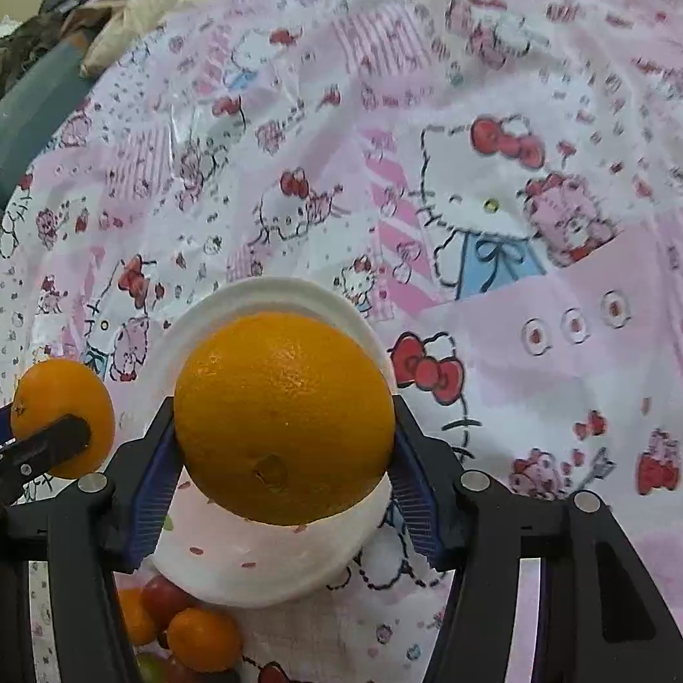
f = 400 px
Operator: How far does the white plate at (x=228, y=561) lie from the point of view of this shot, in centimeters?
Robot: 19.5
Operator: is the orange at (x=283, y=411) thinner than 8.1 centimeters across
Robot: Yes.
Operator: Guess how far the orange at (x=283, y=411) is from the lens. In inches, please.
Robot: 3.4
